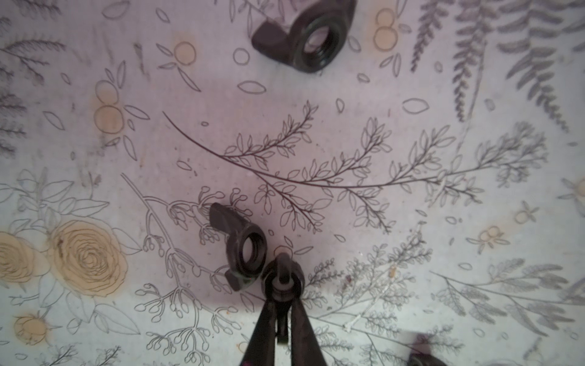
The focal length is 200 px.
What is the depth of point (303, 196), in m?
0.09
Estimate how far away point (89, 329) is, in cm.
11.1
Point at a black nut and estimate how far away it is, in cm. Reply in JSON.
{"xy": [277, 44], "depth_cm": 7.1}
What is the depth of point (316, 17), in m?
0.06
